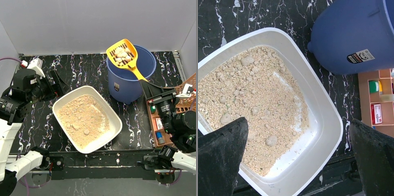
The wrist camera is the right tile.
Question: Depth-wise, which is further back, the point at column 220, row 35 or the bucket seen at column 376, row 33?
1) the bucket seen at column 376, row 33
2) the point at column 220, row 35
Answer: 2) the point at column 220, row 35

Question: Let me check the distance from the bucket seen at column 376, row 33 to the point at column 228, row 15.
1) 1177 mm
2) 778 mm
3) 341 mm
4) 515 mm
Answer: 3) 341 mm

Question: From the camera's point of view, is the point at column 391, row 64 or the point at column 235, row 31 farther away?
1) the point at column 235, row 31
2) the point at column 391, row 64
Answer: 1) the point at column 235, row 31

